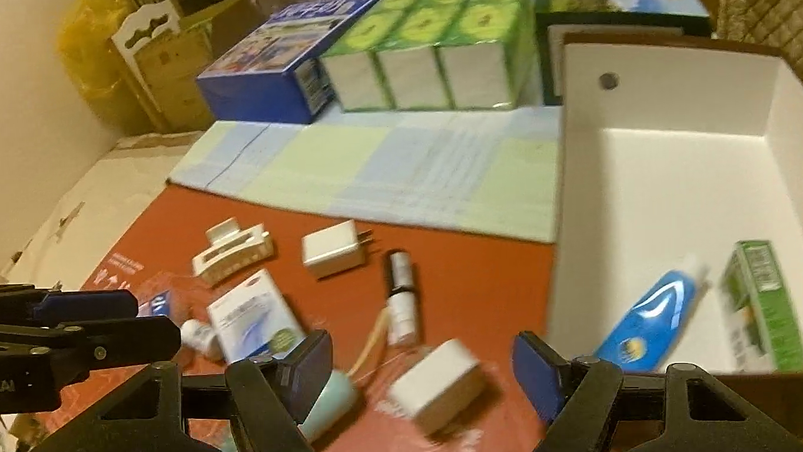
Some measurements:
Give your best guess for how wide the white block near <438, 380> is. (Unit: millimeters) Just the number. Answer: 57
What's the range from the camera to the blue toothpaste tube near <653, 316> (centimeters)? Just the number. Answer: 27.8
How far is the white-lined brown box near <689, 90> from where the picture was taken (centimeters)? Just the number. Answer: 37.8
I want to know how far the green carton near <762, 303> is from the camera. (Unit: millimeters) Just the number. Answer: 220
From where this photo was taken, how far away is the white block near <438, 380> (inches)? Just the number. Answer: 10.2
